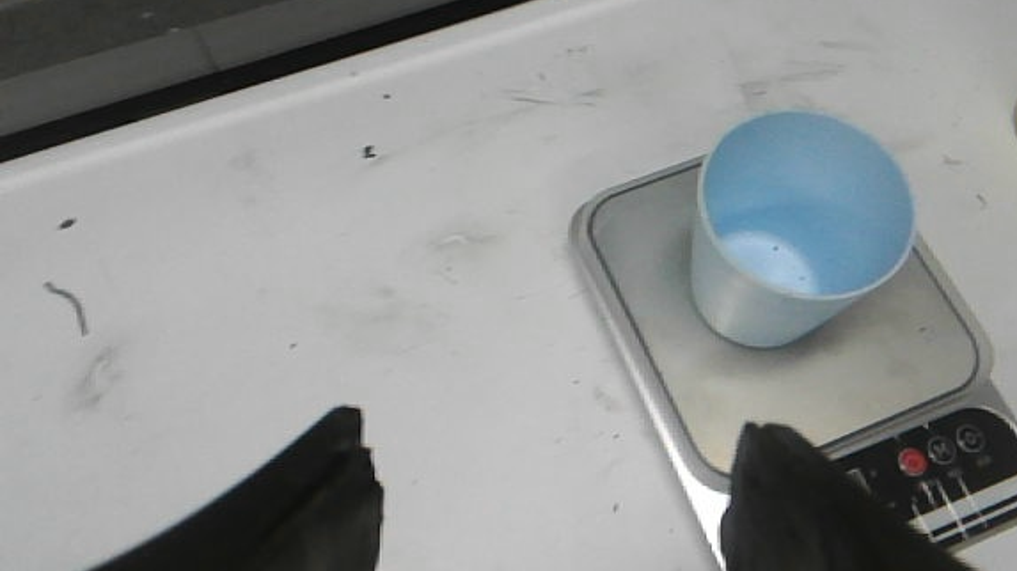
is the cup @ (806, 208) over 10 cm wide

No

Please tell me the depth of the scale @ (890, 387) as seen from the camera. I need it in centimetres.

Close to 36.5 cm.

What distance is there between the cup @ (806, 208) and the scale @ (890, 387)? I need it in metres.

About 0.084 m apart.

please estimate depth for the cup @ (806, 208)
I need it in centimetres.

35.3 cm.

